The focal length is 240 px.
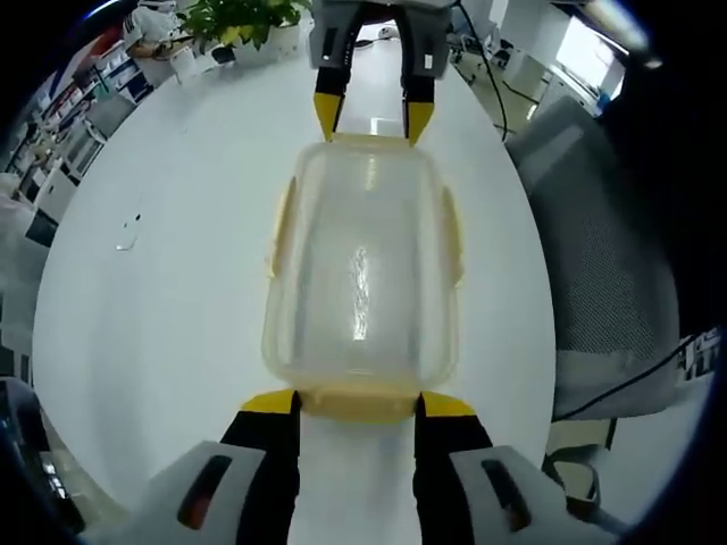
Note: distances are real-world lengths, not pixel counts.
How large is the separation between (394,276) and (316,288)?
0.062 meters

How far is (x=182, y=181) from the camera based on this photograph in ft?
0.883

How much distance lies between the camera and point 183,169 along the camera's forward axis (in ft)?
0.911

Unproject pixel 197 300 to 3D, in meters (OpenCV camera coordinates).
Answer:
(-0.174, 0.021, 0.213)

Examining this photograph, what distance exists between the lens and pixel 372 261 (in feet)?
0.626

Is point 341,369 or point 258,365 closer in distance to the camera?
point 341,369

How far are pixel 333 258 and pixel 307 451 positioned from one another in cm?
17.4

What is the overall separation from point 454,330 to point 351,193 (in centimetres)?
15.7

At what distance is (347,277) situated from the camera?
0.610ft

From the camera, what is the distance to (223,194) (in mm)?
258

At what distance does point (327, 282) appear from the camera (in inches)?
7.27

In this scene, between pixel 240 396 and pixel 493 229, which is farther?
pixel 493 229

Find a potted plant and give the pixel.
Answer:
[241, 21]

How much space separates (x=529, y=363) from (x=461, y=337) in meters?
0.095

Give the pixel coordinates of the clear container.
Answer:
[361, 273]

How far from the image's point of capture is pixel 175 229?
24.1cm

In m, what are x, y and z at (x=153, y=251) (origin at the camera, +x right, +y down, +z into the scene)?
(-0.274, -0.039, 0.230)

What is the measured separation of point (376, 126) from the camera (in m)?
0.307

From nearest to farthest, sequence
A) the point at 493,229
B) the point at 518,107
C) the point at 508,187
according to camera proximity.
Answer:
the point at 493,229 → the point at 508,187 → the point at 518,107
